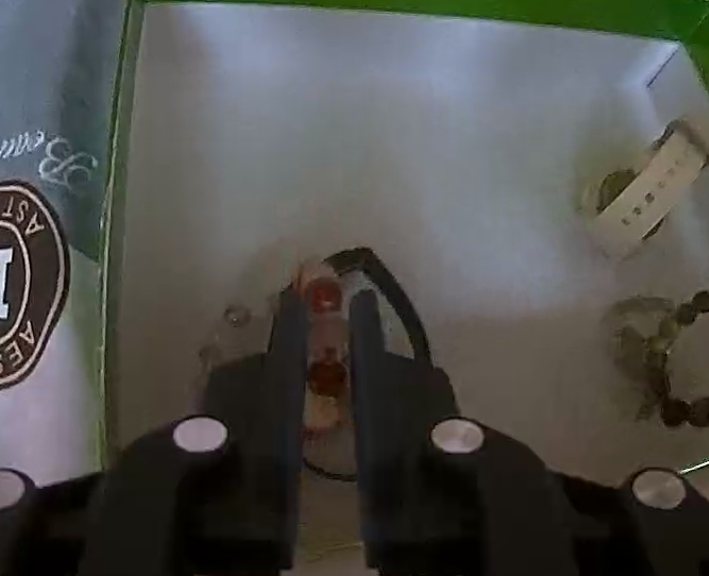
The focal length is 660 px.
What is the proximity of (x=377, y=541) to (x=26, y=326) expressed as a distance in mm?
180

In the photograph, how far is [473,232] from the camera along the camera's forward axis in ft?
0.873

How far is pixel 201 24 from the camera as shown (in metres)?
0.245

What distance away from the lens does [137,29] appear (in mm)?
212

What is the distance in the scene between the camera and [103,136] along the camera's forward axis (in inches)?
9.65

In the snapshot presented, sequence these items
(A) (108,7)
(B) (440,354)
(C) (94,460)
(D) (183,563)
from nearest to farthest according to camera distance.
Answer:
1. (D) (183,563)
2. (C) (94,460)
3. (B) (440,354)
4. (A) (108,7)

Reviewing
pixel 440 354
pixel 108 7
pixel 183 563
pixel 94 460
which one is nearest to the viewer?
pixel 183 563

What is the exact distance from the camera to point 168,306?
227 mm

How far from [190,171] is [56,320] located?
7.9cm

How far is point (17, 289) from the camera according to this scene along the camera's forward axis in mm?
215

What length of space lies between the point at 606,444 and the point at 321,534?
116 millimetres

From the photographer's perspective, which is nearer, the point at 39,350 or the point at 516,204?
the point at 39,350

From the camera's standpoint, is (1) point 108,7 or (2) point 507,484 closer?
(2) point 507,484

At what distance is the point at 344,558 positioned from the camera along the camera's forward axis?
0.686ft

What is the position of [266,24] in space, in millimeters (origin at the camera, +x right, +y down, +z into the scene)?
(-36, -107, 250)

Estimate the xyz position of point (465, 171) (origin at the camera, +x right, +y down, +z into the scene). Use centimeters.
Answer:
(4.8, -4.9, 27.7)

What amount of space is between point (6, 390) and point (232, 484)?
0.160m

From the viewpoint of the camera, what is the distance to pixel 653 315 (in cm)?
27.0

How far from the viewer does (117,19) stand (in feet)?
0.878

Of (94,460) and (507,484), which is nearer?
(507,484)

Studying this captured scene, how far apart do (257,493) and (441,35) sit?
0.784ft

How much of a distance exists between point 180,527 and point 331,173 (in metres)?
0.206

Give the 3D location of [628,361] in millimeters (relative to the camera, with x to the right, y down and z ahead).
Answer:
(114, 35, 259)
